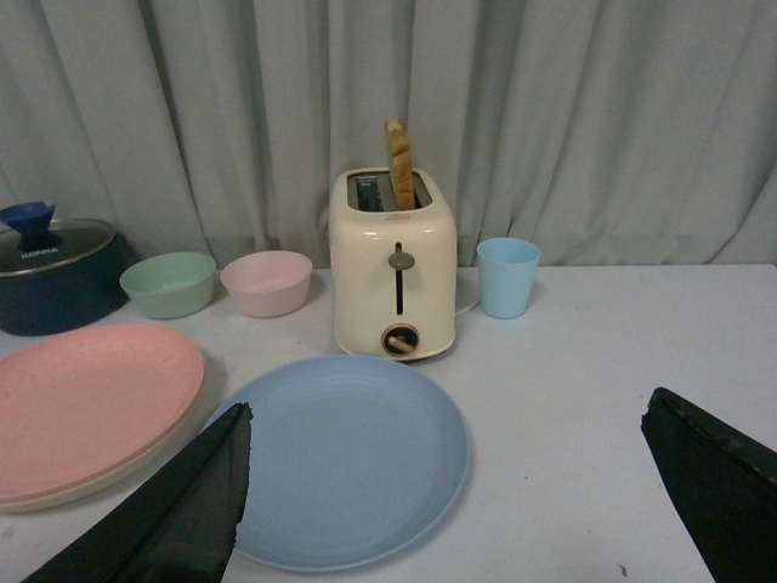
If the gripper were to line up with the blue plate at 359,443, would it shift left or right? left
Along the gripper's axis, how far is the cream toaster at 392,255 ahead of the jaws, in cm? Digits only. 33.8
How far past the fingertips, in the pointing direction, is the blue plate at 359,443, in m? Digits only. 0.233
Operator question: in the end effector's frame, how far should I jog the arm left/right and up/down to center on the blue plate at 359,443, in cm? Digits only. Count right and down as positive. (-3.5, 26.1)
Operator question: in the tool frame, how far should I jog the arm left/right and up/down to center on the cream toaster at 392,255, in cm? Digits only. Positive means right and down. (-0.6, 12.5)
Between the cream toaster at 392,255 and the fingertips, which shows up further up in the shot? the cream toaster at 392,255
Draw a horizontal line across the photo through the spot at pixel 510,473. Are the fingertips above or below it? above
